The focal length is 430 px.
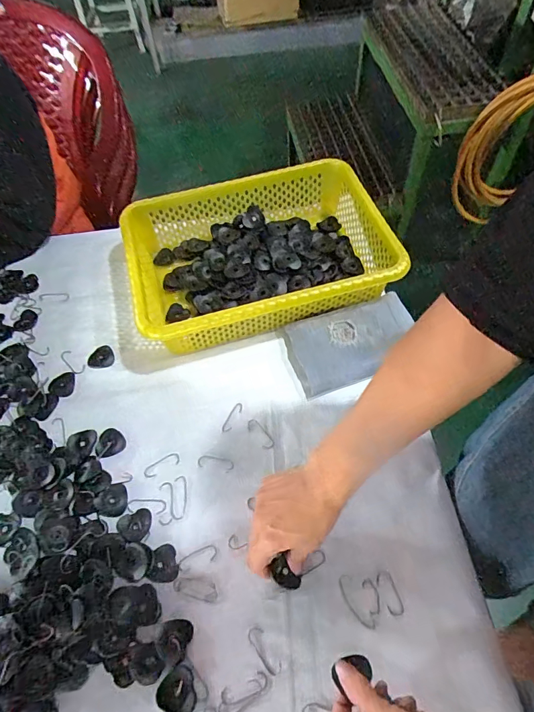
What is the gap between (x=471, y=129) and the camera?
1058 millimetres

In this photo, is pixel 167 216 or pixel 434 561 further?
pixel 167 216

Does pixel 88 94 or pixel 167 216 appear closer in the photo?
pixel 167 216

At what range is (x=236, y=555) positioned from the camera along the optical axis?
451mm

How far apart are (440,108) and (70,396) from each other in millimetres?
1063

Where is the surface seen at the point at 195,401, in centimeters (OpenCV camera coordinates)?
(-9.1, 5.9, 54.6)

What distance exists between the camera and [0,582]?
0.44 m

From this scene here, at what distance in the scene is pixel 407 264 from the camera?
1.765 feet

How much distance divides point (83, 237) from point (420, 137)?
87.8 cm

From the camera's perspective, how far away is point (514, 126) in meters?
1.03

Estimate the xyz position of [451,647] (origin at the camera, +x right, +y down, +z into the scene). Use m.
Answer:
(0.172, 0.272, 0.399)

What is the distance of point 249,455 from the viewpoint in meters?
0.51

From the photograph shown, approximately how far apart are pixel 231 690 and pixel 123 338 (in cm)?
43.0

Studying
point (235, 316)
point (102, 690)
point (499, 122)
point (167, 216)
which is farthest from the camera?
point (499, 122)

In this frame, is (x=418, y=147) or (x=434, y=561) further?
(x=418, y=147)

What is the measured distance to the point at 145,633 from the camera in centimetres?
41.2

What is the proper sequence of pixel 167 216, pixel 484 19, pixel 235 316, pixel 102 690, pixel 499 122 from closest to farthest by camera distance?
pixel 102 690, pixel 235 316, pixel 167 216, pixel 499 122, pixel 484 19

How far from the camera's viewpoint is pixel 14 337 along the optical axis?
2.009 ft

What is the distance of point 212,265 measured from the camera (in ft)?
2.11

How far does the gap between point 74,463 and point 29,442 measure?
0.221ft

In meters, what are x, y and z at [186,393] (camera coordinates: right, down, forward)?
(-0.104, 0.048, 0.553)

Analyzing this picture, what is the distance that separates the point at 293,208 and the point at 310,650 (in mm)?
599

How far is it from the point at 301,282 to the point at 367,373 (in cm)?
16.2
